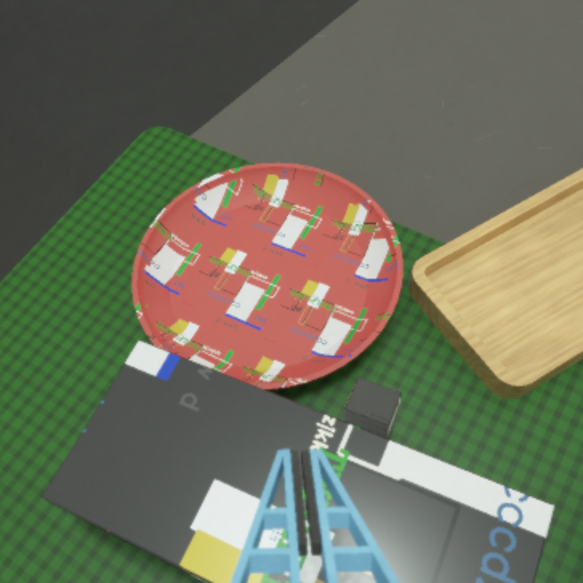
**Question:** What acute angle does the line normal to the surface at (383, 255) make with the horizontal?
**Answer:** 46 deg.

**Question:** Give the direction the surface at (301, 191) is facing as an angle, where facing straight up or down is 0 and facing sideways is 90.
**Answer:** 38 deg.

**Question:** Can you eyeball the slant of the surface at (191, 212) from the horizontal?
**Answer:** 42 deg.

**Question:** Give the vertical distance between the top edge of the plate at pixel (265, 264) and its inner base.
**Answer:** 1.5 centimetres.

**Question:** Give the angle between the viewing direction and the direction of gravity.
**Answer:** 33 deg.

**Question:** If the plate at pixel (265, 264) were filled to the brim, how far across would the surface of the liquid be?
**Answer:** 14.8 centimetres.

